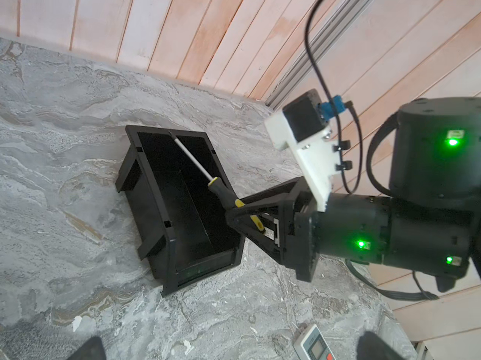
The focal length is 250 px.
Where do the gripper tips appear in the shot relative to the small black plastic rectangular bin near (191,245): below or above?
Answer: Below.
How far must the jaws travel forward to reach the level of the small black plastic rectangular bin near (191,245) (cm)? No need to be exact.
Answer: 23 cm.
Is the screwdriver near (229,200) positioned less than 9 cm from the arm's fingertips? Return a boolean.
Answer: False
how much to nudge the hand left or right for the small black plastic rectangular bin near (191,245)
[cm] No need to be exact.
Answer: Left 6 cm.
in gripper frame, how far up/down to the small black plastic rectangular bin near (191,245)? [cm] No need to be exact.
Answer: Down 12 cm.
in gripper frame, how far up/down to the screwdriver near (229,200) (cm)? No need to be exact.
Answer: Down 4 cm.
